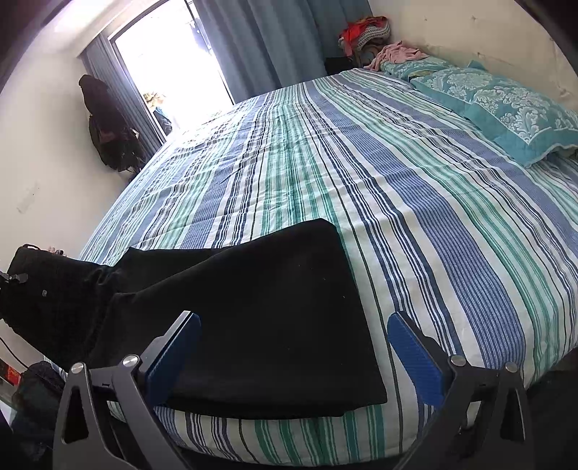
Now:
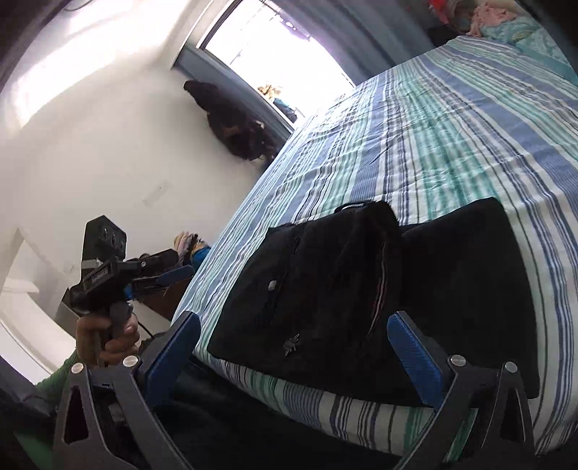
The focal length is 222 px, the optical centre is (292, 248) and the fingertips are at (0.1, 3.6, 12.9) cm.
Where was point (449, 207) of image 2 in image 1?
[282, 227]
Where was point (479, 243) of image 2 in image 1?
[303, 263]
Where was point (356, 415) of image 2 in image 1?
[209, 431]
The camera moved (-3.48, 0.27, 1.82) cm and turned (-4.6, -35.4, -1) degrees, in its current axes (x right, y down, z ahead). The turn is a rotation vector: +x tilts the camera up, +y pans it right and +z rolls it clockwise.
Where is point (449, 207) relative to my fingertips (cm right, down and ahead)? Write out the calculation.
In image 1: (282, 227)
Lens distortion: too large to triangulate
Depth by eye ≈ 21.0 cm
Right of the camera ≈ 18.4 cm
Down from the camera ≈ -4.8 cm
From the fingertips = (right, down, depth) - fingertips = (18.4, -4.8, 21.0) - (0.1, 3.6, 12.9) = (18.3, -8.4, 8.1) cm
Would closing now pinch that exact spot? no
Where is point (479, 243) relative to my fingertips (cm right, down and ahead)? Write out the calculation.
In image 1: (303, 263)
Lens distortion: too large to triangulate
Depth by eye ≈ 13.6 cm
Right of the camera ≈ 15.5 cm
Down from the camera ≈ -0.4 cm
From the fingertips = (right, down, depth) - fingertips = (15.5, -0.4, 13.6) - (0.1, 3.6, 12.9) = (15.4, -4.0, 0.7) cm
Would closing now pinch that exact spot? no
